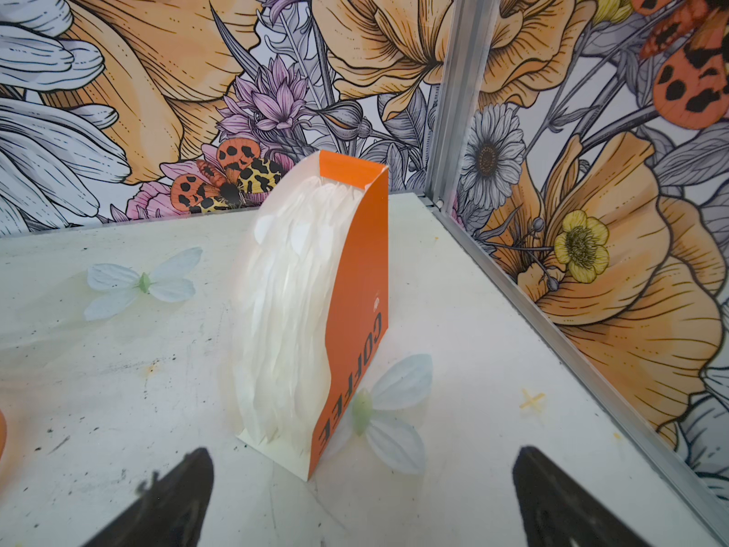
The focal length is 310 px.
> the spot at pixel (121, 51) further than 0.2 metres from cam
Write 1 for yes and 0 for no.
1
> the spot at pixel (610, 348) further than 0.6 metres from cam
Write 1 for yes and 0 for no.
0
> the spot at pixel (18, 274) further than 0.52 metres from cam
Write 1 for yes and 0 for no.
0
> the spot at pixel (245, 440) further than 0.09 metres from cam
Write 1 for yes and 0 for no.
1
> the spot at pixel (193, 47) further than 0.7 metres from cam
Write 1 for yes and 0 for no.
0
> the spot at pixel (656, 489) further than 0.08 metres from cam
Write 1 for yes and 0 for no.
1
